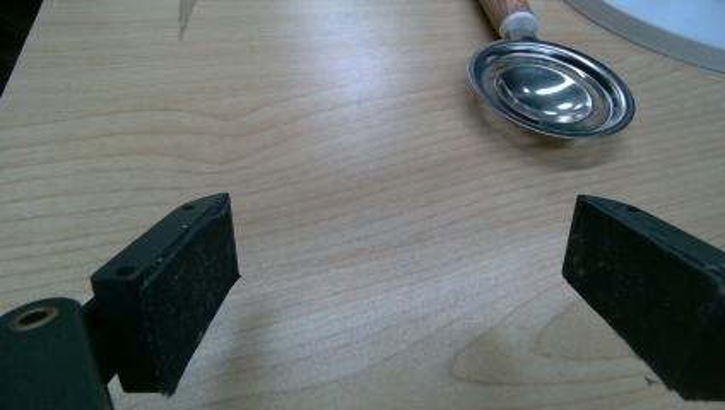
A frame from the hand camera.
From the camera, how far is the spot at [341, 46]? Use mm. The camera is 196 mm from the spot at [341, 46].
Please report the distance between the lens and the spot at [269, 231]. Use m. Its depth is about 0.129 m.
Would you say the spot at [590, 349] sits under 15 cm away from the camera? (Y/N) Y
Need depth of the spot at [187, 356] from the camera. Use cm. Somewhere near 7.1 cm.
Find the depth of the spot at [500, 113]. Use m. 0.158 m, roughly.
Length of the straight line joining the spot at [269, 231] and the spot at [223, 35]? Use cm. It comes to 12.7 cm.
